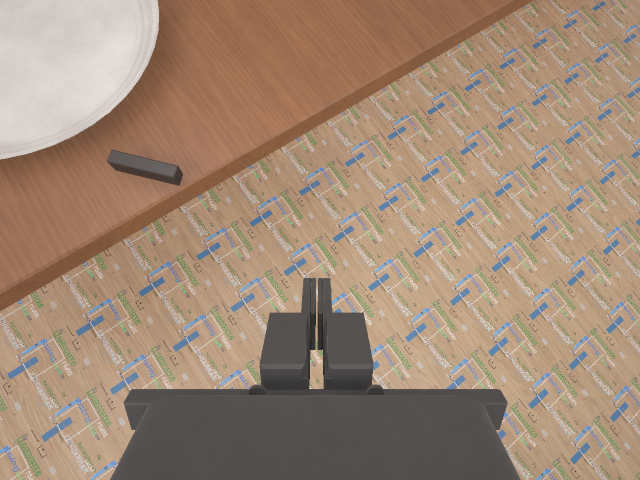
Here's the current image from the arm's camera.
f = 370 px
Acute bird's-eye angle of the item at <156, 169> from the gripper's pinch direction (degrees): 12
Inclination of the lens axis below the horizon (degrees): 74
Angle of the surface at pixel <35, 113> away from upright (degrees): 90
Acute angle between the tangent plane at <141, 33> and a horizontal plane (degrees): 28
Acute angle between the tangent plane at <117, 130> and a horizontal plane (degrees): 0
